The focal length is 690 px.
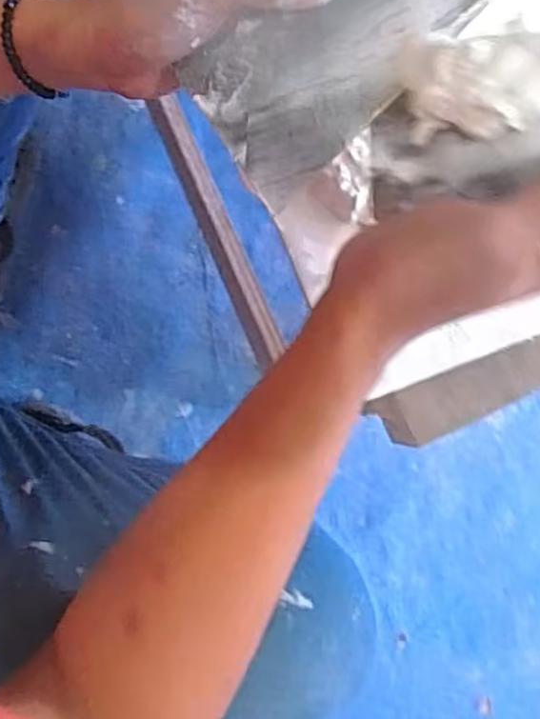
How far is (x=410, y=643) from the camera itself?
89.7cm

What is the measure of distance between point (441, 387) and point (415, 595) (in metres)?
0.51

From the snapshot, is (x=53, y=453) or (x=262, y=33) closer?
(x=262, y=33)

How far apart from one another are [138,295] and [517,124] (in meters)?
0.63

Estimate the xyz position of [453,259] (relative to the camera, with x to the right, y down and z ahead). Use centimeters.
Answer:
(7.3, -4.4, 28.9)

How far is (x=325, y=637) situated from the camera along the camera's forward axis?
1.375 ft

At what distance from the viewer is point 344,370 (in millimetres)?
323

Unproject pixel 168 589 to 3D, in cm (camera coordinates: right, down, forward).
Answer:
(-5.0, 10.1, 34.6)

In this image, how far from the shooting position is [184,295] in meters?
0.88

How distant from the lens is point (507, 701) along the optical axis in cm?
91.0

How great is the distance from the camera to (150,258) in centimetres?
87.3

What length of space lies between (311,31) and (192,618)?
0.28 metres

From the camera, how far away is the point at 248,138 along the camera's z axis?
1.127ft

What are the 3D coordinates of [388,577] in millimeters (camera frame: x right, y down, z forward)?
(130, 239, 898)

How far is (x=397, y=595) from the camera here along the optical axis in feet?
2.94

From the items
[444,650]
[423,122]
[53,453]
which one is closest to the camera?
[423,122]

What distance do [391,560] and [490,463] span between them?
16.9 cm

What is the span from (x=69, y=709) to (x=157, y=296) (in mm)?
581

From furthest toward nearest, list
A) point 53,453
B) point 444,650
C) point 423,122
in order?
point 444,650 → point 53,453 → point 423,122

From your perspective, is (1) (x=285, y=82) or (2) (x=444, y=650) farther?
(2) (x=444, y=650)

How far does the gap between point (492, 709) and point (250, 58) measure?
32.32 inches

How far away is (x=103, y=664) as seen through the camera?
0.35 metres
